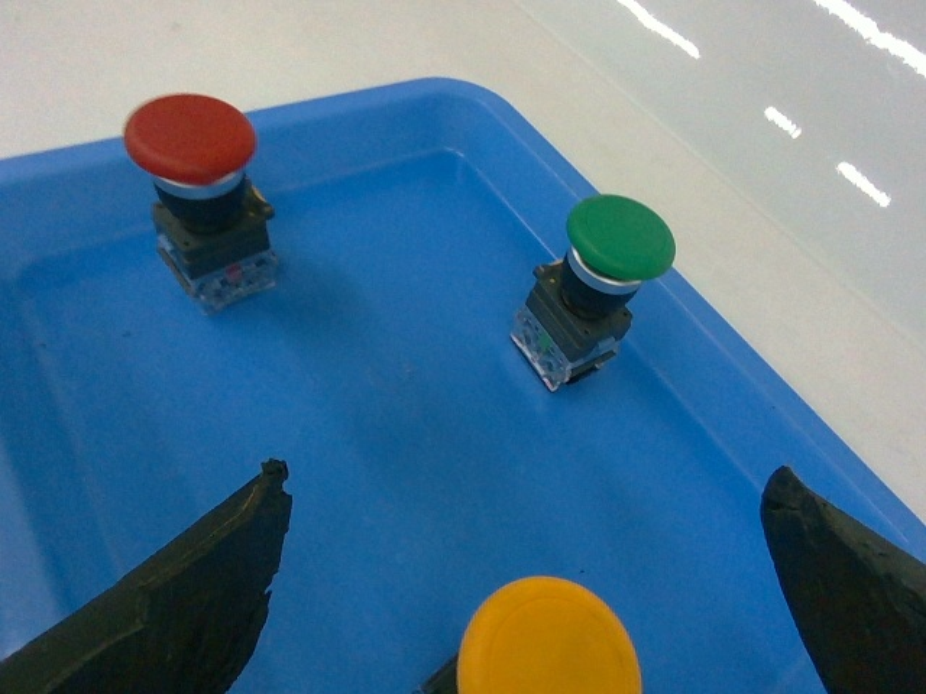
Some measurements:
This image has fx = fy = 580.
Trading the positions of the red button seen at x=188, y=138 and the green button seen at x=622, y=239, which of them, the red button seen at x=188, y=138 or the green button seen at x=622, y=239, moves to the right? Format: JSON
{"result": "the red button"}
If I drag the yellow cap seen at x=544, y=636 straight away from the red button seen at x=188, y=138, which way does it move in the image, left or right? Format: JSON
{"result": "right"}
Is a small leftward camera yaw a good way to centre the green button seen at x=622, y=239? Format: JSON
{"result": "no"}
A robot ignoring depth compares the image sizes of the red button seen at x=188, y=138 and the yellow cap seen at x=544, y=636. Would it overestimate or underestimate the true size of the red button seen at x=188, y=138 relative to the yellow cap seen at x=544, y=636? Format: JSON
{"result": "underestimate"}
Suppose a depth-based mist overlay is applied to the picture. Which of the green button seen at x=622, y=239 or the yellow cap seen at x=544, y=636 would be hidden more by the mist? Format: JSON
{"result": "the green button"}
